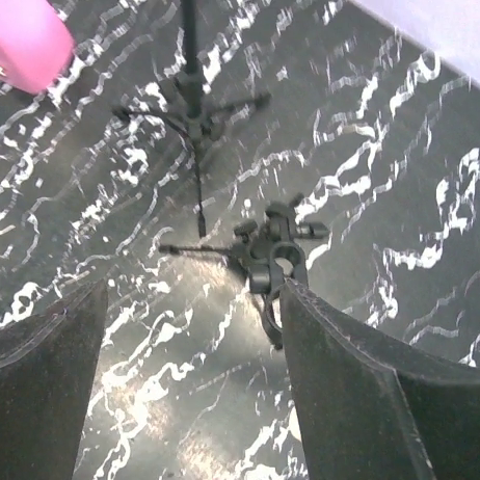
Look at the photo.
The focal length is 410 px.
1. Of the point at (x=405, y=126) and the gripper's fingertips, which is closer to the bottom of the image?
the gripper's fingertips
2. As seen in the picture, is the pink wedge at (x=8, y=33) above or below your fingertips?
above
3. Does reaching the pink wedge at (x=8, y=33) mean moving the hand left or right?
left
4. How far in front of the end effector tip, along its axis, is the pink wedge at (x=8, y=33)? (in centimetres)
33.1
